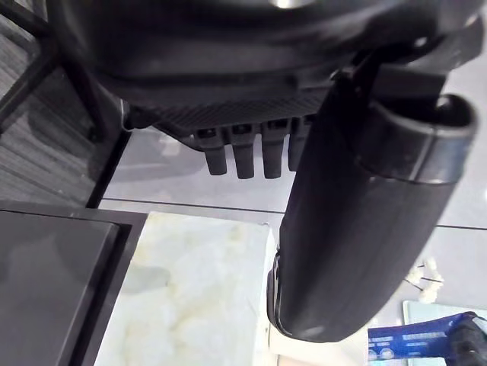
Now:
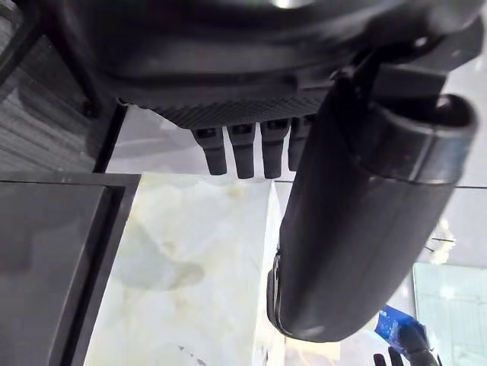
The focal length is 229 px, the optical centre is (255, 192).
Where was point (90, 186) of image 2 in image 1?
[98, 222]
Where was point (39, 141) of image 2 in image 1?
[42, 163]
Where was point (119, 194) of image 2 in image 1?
[126, 231]
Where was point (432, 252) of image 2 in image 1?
[421, 290]
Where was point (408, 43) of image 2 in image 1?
on the gripper
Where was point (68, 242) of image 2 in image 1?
[72, 278]
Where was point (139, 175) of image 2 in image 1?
[146, 215]
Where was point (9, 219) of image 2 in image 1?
[15, 250]
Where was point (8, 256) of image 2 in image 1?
[12, 288]
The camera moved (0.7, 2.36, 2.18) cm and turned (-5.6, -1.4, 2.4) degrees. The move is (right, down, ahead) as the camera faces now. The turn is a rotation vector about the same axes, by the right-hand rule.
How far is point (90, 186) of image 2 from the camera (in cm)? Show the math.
Same point in image 1: (98, 222)
Lens distortion: small
Corrected for the turn = (98, 222) rotated by (5.6, 1.4, -2.4) degrees = (108, 205)
Parallax in y = 205 - 186 = 19 px
Pixels from centre = 205 - 192 = 13 px
Depth = (focal length * move down - pixels from centre * move ahead) / parallax = (229 * 2.36 - 13 * 2.18) / 19 = (540.44 - 28.34) / 19 = 512.1 / 19 = 27.0 cm
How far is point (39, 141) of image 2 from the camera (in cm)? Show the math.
Same point in image 1: (42, 163)
Lens distortion: small
Corrected for the turn = (42, 163) rotated by (5.6, 1.4, -2.4) degrees = (48, 150)
Parallax in x = 48 - 39 = 9 px, too small to triangulate
Depth by eye ≈ 68.3 cm
